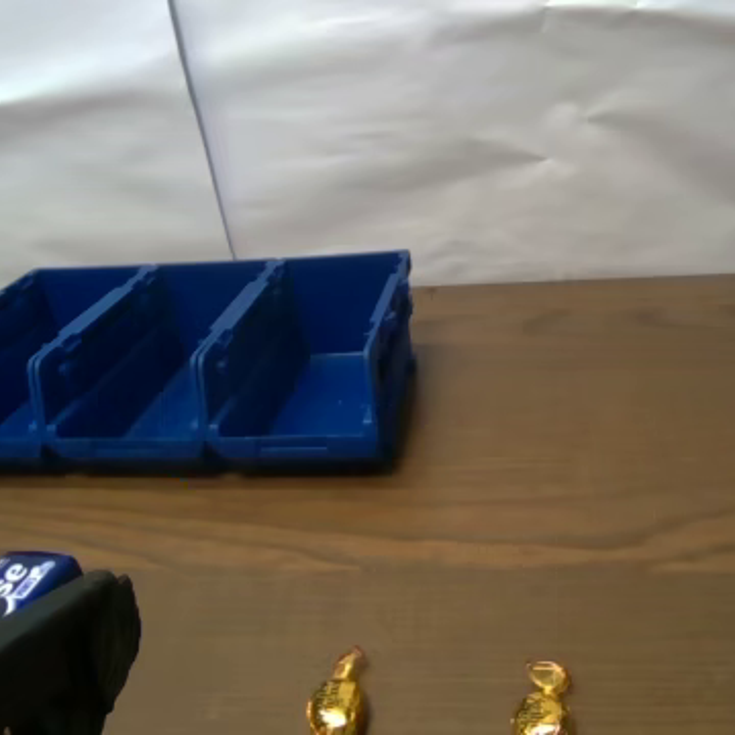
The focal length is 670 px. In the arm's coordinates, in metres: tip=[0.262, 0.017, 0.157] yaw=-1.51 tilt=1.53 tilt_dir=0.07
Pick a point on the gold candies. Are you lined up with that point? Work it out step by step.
Gold candies: pixel (339, 697)
Where the gripper would land if lowered straight down: below the image
Offset right in the image ≈ -0.061 m
Offset up in the image ≈ 0.086 m
Image right, in the arm's axes = (cos(yaw), sin(yaw)) = (cos(-1.51), sin(-1.51)) = (0.061, -0.998)
Image up, in the arm's axes = (-sin(yaw), cos(yaw)) = (0.998, 0.061)
Move = offset right × image right + offset up × image up = -0.061 × (0.061, -0.998) + 0.086 × (0.998, 0.061) = (0.082, 0.066) m
New position = tip + move = (0.262, 0.017) + (0.082, 0.066) = (0.344, 0.083) m
Length of the move = √(0.082² + 0.066²) = 0.105 m
Lined up (within 0.02 m)? 0.105 ≥ 0.02, so no
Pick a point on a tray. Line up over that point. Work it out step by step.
Tray: pixel (164, 368)
Where the gripper would land if lowered straight down: below the image
Offset right in the image ≈ -0.236 m
Offset up in the image ≈ 0.350 m
Image right, in the arm's axes = (cos(yaw), sin(yaw)) = (cos(-1.51), sin(-1.51)) = (0.061, -0.998)
Image up, in the arm's axes = (-sin(yaw), cos(yaw)) = (0.998, 0.061)
Move = offset right × image right + offset up × image up = -0.236 × (0.061, -0.998) + 0.350 × (0.998, 0.061) = (0.335, 0.257) m
New position = tip + move = (0.262, 0.017) + (0.335, 0.257) = (0.597, 0.274) m
Length of the move = √(0.335² + 0.257²) = 0.422 m
Already lined up (within 0.02 m)? 0.422 ≥ 0.02, so no
